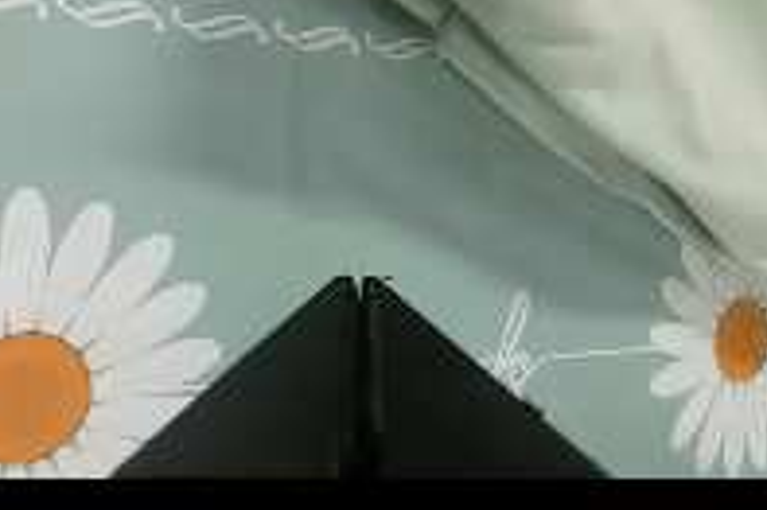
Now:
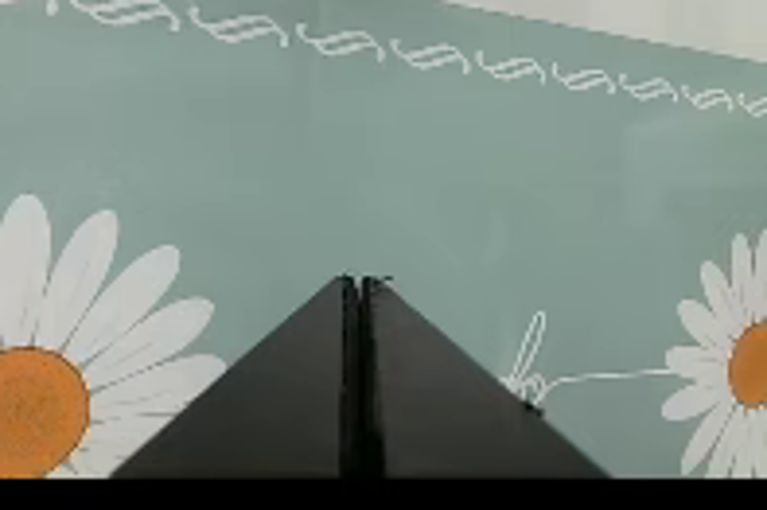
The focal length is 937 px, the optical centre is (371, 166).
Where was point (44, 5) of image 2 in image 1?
[36, 11]
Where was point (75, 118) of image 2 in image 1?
[69, 115]
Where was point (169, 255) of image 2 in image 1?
[162, 243]
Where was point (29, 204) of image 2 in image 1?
[28, 197]
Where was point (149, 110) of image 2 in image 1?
[138, 107]
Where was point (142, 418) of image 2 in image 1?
[142, 399]
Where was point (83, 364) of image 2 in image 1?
[84, 347]
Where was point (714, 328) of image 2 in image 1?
[697, 305]
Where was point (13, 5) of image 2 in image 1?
[7, 12]
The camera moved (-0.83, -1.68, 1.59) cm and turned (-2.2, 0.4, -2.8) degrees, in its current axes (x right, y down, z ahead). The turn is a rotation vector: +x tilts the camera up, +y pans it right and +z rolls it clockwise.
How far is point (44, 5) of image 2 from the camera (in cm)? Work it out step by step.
Same point in image 1: (36, 11)
Lens distortion: small
Without the rotation = (36, 11) rotated by (2.2, -0.4, 2.8) degrees = (35, -43)
Shift in y = -43 - 5 = -48 px
Pixels from centre = -43 - 166 = -209 px
Depth = (focal length * move down - pixels from centre * move ahead) / shift = (937 * (-1.68) - (-209) * 1.59) / (-48) = (-1574.16 - (-332.31)) / (-48) = -1241.85 / (-48) = 25.9 cm
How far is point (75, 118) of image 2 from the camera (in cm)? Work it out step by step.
Same point in image 1: (69, 115)
Lens distortion: small
Without the rotation = (69, 115) rotated by (2.2, -0.4, 2.8) degrees = (65, 64)
Shift in y = 64 - 118 = -54 px
Pixels from centre = 64 - 166 = -102 px
Depth = (focal length * move down - pixels from centre * move ahead) / shift = (937 * (-1.68) - (-102) * 1.59) / (-54) = (-1574.16 - (-162.18)) / (-54) = -1411.98 / (-54) = 26.1 cm
